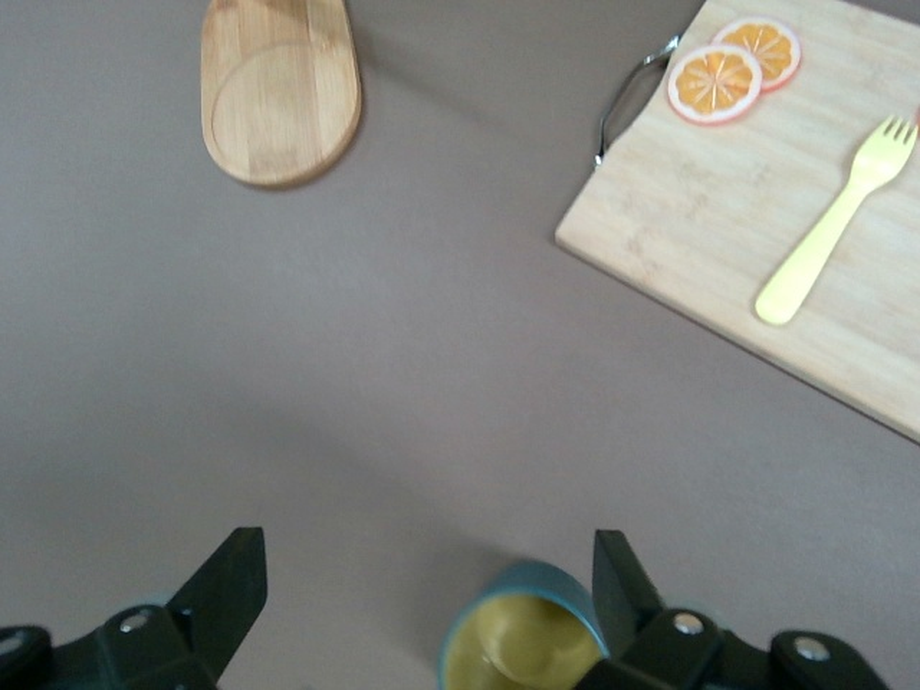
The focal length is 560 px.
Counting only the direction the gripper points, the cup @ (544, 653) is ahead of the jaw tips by 11 centimetres.
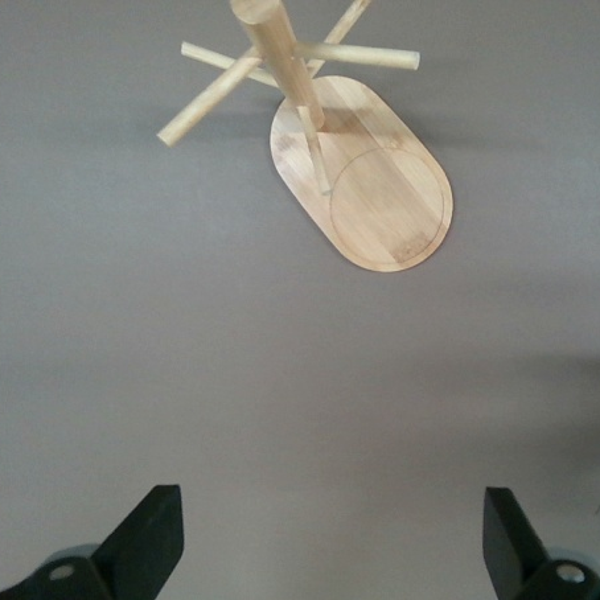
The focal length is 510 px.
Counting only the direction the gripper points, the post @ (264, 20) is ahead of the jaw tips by 11 centimetres.
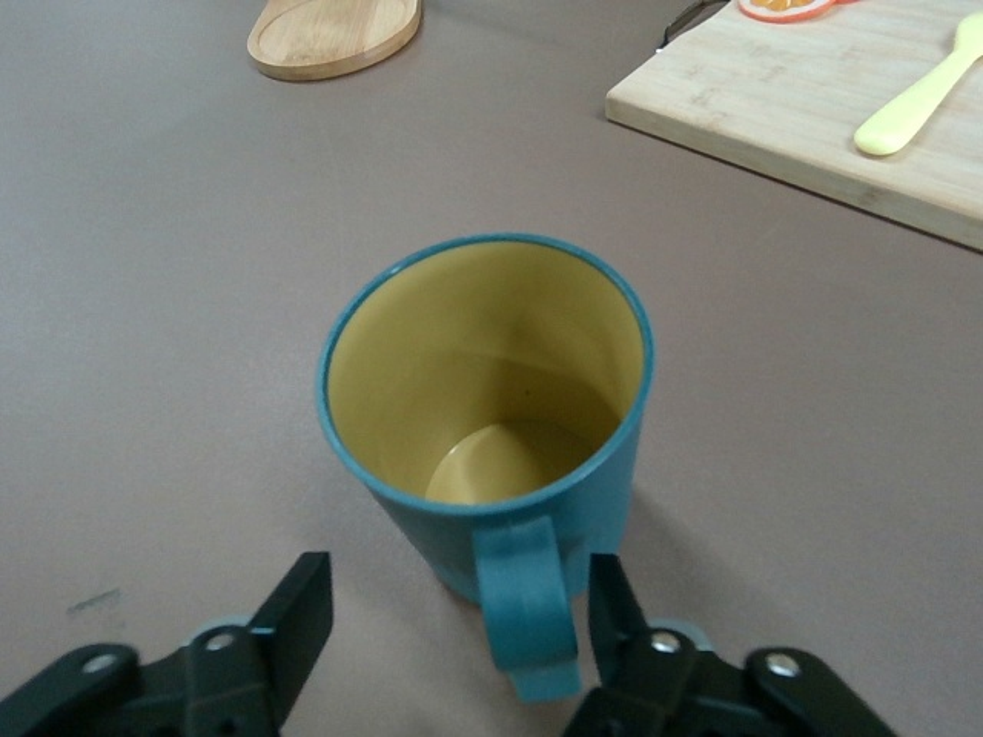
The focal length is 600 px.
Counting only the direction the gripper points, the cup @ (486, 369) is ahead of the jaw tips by 5 centimetres.
